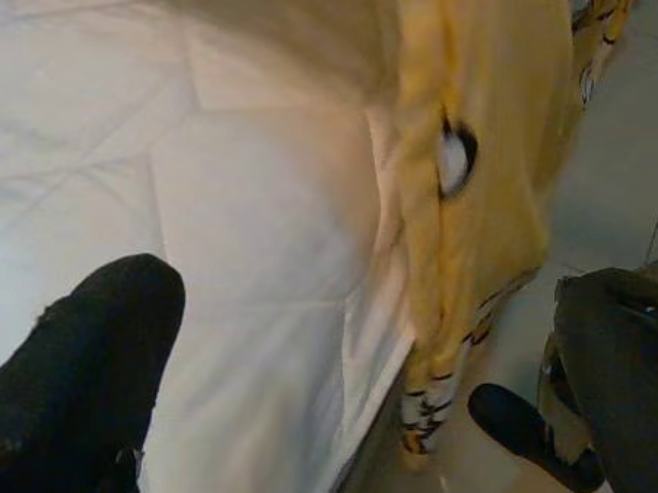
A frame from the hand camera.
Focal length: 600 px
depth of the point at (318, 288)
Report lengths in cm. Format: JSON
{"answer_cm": 29.8}
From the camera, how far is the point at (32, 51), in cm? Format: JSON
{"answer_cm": 32.3}
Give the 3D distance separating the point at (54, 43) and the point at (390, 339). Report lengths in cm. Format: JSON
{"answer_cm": 25.0}
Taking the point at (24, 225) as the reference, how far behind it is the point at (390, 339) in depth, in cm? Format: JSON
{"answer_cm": 6.1}
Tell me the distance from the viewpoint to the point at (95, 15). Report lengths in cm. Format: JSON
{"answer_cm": 33.4}
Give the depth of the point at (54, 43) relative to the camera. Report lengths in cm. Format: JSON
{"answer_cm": 32.5}
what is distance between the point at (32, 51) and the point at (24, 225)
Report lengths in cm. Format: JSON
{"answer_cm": 11.0}
